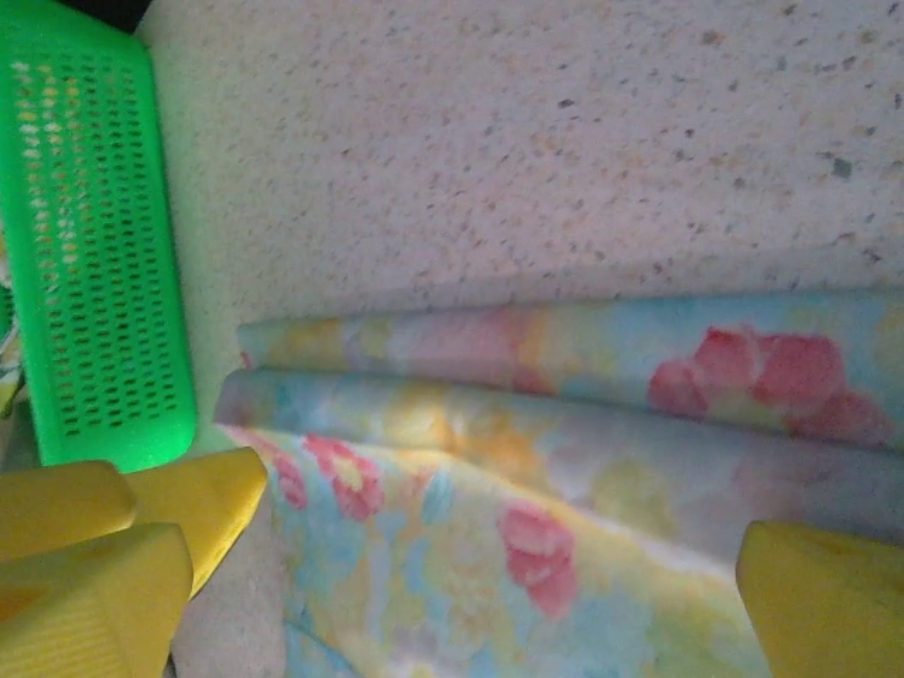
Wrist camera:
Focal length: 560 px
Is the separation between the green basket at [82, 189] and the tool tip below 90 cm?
Yes.
